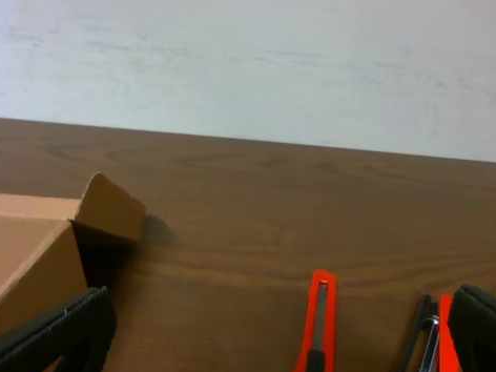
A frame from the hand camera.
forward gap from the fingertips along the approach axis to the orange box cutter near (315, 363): 10.6 centimetres
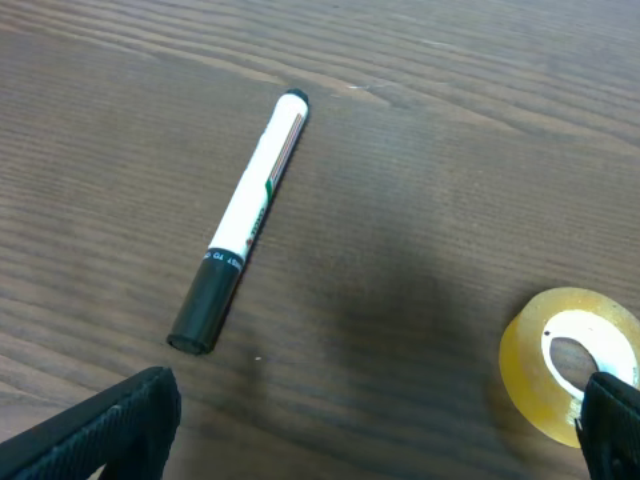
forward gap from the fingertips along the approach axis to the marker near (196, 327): 5.6 centimetres
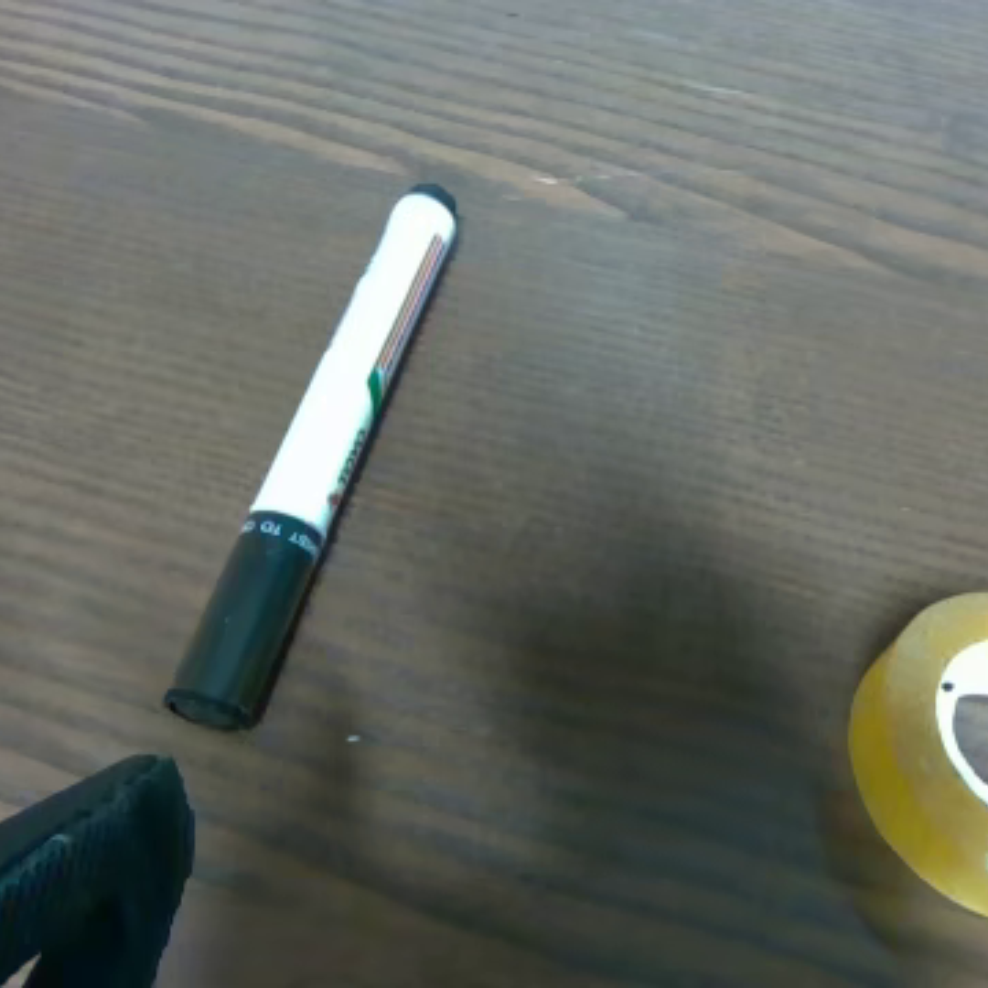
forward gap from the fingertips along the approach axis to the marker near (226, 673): 5.6 centimetres
